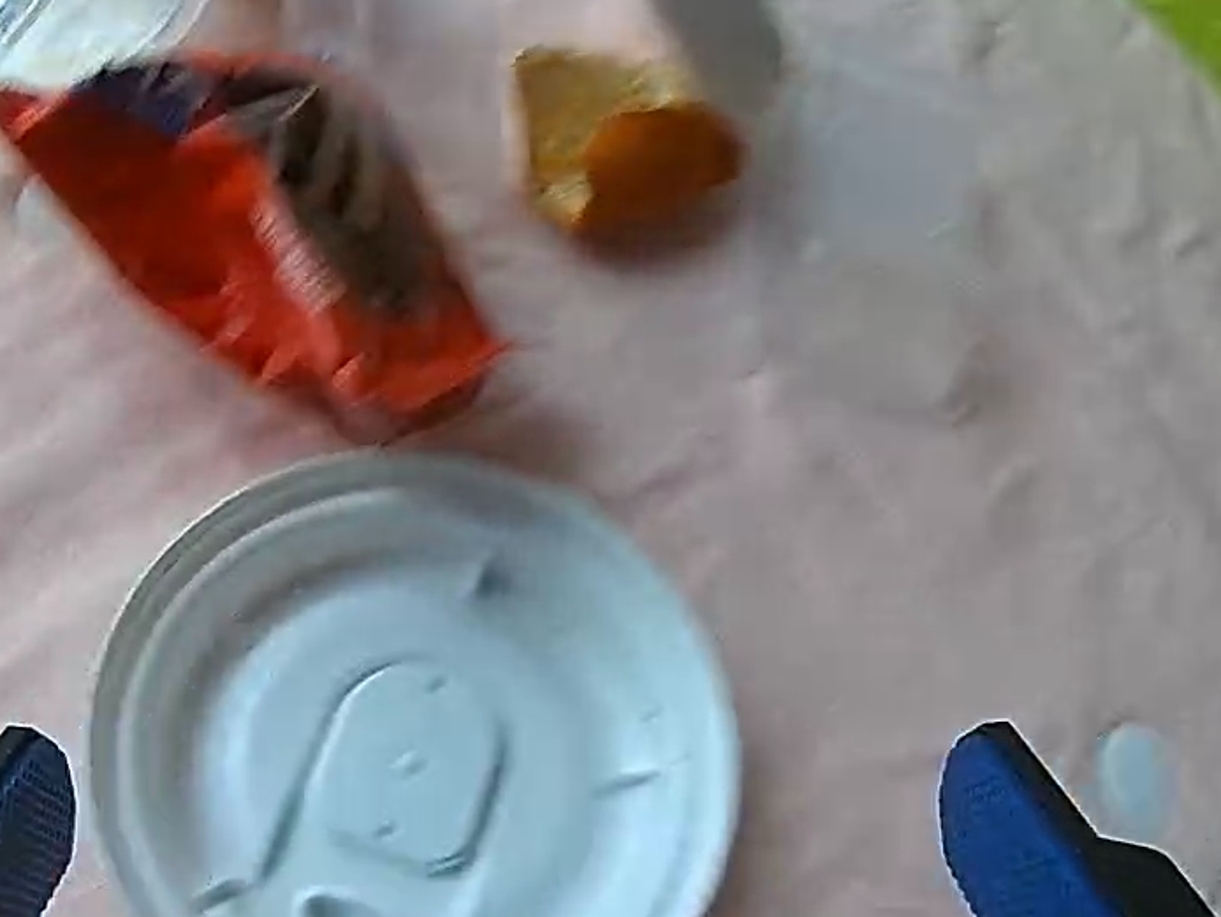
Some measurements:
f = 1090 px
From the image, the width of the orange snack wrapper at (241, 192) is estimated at 4.7 cm.
